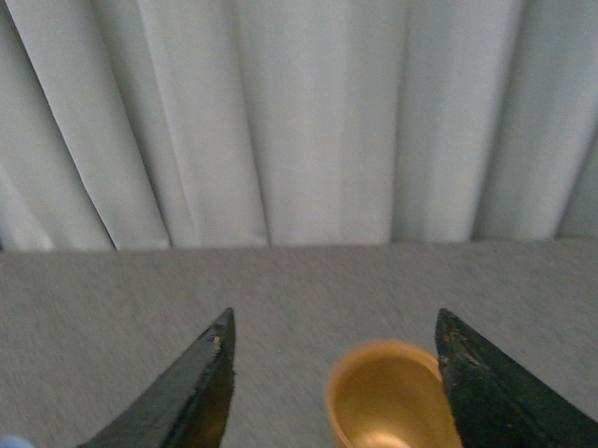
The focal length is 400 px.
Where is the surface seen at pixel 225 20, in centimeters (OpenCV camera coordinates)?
(-7.3, -20.3, 40.1)

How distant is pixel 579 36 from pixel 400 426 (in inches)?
17.03

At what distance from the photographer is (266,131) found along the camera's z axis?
19.47 inches

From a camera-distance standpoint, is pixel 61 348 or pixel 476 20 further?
pixel 61 348

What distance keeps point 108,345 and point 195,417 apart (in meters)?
0.431

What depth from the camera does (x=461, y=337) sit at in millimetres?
87

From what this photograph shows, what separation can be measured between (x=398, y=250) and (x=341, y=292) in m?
0.111

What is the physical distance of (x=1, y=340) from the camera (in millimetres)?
457

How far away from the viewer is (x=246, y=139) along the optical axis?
0.477 m

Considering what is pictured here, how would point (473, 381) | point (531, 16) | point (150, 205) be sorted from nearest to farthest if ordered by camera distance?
point (473, 381) → point (531, 16) → point (150, 205)

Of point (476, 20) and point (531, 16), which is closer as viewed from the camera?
point (476, 20)

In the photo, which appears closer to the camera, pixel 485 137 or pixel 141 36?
pixel 141 36

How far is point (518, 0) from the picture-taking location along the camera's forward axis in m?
0.393

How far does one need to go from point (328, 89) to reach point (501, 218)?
325 mm

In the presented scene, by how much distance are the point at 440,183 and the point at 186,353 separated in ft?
1.621

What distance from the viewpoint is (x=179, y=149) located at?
1.538 ft

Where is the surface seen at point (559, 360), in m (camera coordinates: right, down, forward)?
(0.257, 0.135, 0.394)

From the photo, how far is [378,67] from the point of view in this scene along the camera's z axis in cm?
42.3

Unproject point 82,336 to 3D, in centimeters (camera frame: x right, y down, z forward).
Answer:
(-24.8, 12.9, 45.4)

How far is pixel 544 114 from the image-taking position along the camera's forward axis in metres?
0.480

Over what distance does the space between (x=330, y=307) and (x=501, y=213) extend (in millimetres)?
296

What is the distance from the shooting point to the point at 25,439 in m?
0.360

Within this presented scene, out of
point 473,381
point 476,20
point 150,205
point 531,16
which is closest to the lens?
point 473,381
